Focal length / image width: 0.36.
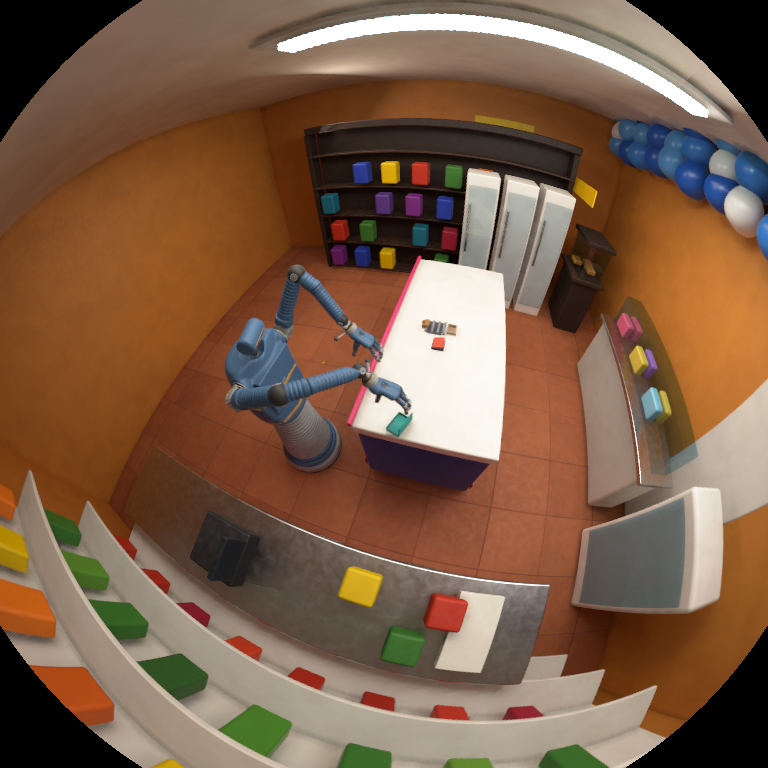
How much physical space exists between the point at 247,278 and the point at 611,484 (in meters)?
6.179

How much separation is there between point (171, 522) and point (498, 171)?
5161mm

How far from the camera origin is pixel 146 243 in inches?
90.19

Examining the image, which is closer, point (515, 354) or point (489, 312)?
point (489, 312)

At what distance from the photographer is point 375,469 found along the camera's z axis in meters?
2.510

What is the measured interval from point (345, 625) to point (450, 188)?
4.633 metres

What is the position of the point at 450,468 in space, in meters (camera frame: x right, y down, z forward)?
(0.496, 0.630, 1.933)

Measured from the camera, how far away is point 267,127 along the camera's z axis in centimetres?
318.3

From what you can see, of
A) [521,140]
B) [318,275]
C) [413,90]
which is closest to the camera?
[521,140]

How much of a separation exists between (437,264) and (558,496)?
111.77 inches

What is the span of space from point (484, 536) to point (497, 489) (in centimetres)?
47.6

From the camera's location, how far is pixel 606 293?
10.426ft

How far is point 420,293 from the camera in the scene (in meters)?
2.568

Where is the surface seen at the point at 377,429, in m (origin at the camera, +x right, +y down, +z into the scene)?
(-0.042, 0.295, 1.756)

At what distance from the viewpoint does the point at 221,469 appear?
2577 millimetres

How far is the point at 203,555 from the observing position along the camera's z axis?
1.120m

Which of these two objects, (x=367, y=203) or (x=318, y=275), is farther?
(x=318, y=275)

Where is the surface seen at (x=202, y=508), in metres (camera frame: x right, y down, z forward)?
(-1.223, 0.839, 1.426)

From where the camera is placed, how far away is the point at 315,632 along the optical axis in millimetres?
1011

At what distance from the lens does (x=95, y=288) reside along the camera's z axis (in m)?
1.775

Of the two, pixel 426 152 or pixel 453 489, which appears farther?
pixel 426 152

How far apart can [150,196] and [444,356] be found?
4.187 meters

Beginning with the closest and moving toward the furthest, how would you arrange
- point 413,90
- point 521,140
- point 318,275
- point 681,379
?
point 681,379
point 521,140
point 413,90
point 318,275
